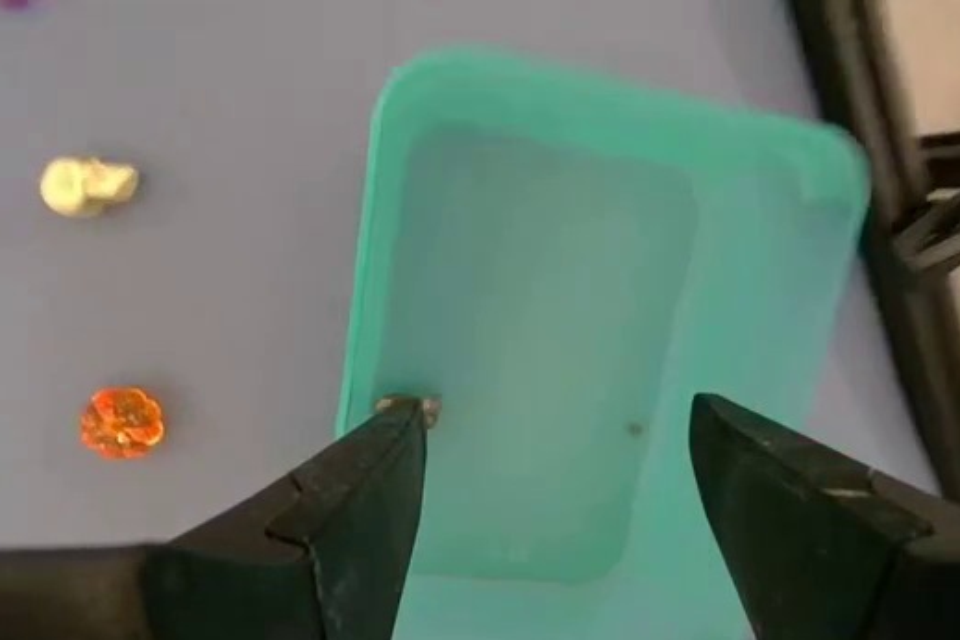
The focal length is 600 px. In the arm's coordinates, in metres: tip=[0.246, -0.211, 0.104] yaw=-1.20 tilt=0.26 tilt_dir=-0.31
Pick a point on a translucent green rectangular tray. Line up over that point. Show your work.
Translucent green rectangular tray: pixel (609, 222)
Going straight down, the gripper lands at: (478, 336)
Offset right in the picture ≈ 0.047 m
Offset up in the picture ≈ 0.040 m
Picture right, in the arm's axes = (cos(yaw), sin(yaw)) = (cos(-1.20), sin(-1.20)) = (0.362, -0.932)
Picture up, in the arm's axes = (-sin(yaw), cos(yaw)) = (0.932, 0.362)
Move = offset right × picture right + offset up × picture up = 0.047 × (0.362, -0.932) + 0.040 × (0.932, 0.362) = (0.054, -0.029) m
Goal = tip + move = (0.246, -0.211) + (0.054, -0.029) = (0.300, -0.240) m
Distance to move = √(0.054² + (-0.029)²) = 0.061 m
Lined up before the move (within 0.02 m)? 0.061 ≥ 0.02, so no
